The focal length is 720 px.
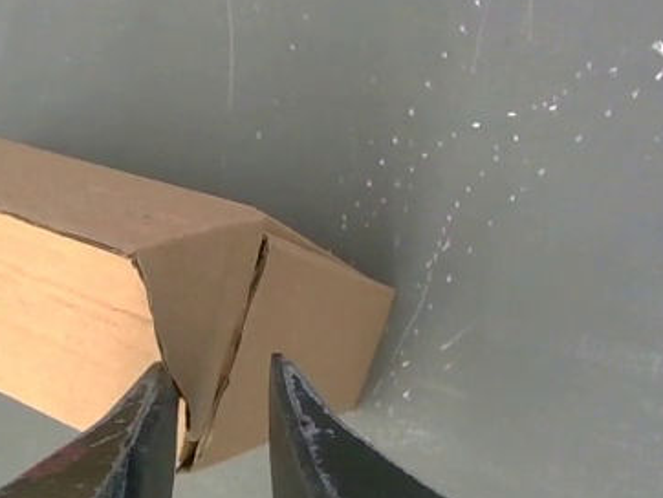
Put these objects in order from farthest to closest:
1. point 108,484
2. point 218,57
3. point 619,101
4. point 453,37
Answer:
point 218,57
point 453,37
point 619,101
point 108,484

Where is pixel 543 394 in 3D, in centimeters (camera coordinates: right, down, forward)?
(9.1, 6.4, 32.4)

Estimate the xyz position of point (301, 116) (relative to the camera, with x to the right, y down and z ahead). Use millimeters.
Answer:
(-16, -67, 367)

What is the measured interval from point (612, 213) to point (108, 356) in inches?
9.43

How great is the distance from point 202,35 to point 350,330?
0.638 ft

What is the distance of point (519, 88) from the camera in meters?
0.342

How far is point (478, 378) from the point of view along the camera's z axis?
0.332 meters

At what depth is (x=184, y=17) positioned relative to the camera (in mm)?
391

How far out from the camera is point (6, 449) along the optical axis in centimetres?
39.0

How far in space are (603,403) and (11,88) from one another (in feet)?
1.187

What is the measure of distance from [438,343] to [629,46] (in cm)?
15.4

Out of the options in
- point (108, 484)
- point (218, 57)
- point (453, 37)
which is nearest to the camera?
point (108, 484)

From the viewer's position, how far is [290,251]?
0.200 metres

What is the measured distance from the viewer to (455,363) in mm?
335

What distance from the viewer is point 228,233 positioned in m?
0.171

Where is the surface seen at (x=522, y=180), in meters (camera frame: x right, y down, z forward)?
(0.085, -0.031, 0.337)

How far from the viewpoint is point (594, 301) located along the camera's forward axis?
0.324 metres

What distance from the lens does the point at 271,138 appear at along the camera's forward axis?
1.214 ft

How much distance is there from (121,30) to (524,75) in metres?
0.219

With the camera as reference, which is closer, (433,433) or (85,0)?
(433,433)

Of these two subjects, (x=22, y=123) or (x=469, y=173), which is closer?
(x=469, y=173)

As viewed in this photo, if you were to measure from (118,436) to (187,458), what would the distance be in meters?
0.080
